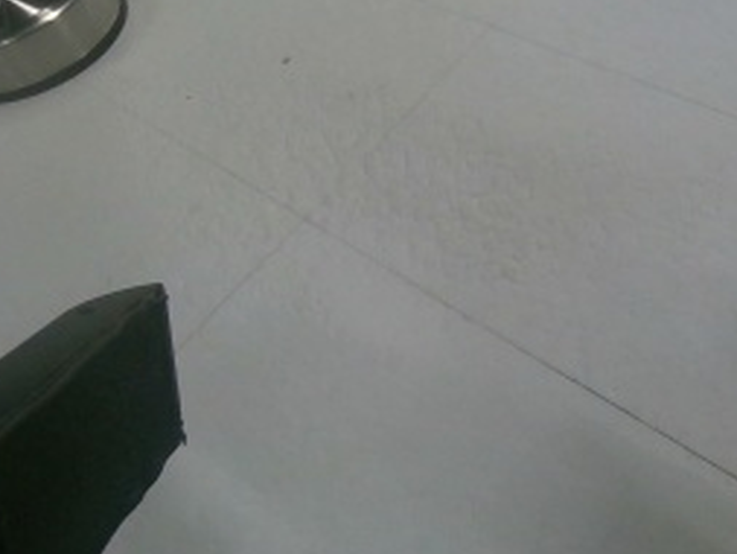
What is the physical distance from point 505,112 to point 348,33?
0.066m

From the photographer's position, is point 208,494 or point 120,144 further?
point 120,144

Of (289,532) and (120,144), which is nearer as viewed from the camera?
(289,532)

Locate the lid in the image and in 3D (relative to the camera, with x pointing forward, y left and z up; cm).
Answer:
(10, 7), at (22.6, 12.1, 9.2)

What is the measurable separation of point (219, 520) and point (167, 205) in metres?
0.092

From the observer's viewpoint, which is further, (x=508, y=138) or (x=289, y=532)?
(x=508, y=138)

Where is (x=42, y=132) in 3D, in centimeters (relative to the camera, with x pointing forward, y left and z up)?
(21.8, 10.6, 4.8)

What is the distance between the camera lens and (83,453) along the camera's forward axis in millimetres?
69

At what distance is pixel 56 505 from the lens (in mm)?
66

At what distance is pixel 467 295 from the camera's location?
6.21 inches

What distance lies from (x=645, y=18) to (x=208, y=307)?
162 mm

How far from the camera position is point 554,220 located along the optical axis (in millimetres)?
164

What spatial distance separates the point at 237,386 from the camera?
0.157m

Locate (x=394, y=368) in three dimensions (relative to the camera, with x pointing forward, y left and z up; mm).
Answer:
(152, -7, -22)

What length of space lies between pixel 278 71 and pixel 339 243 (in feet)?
0.246

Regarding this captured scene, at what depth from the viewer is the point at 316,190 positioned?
0.184m

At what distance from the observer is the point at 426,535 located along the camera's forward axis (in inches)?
5.18

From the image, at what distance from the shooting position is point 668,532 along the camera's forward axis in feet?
0.401
